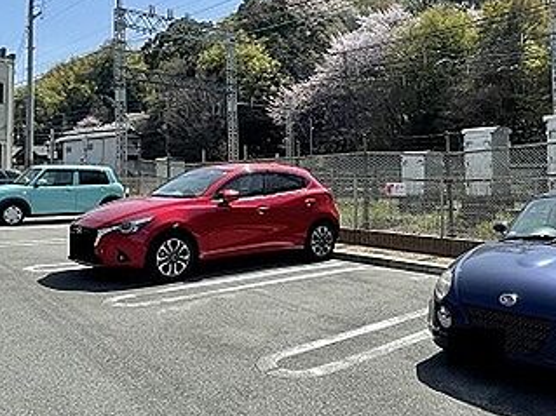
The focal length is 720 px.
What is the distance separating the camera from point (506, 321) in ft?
16.0

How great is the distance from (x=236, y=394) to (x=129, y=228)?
4665mm

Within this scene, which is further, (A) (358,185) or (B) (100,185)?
(B) (100,185)

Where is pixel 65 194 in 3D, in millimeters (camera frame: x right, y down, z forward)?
(-5762, -403, 19771)

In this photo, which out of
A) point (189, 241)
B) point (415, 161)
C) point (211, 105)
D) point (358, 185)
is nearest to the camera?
point (189, 241)

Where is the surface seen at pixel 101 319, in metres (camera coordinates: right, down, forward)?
(-1.72, 1.08, 7.19)

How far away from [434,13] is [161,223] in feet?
116

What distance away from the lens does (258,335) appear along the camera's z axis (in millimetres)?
6571

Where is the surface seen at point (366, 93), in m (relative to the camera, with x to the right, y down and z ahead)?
(5.37, -6.95, 42.67)

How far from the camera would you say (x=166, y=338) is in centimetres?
644

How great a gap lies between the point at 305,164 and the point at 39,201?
747 centimetres

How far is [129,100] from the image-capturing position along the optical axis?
66.9m

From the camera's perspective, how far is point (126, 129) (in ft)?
123

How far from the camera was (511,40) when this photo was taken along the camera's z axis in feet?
117

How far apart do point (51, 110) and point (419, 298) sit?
76.7m

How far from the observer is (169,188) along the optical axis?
34.8 feet

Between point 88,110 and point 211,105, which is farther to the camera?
point 88,110

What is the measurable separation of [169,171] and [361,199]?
1434 centimetres

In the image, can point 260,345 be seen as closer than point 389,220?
Yes

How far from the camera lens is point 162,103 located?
5390 centimetres

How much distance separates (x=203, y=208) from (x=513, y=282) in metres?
5.55

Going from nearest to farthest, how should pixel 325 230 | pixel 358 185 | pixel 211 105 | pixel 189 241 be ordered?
pixel 189 241, pixel 325 230, pixel 358 185, pixel 211 105

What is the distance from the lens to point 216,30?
37463 mm
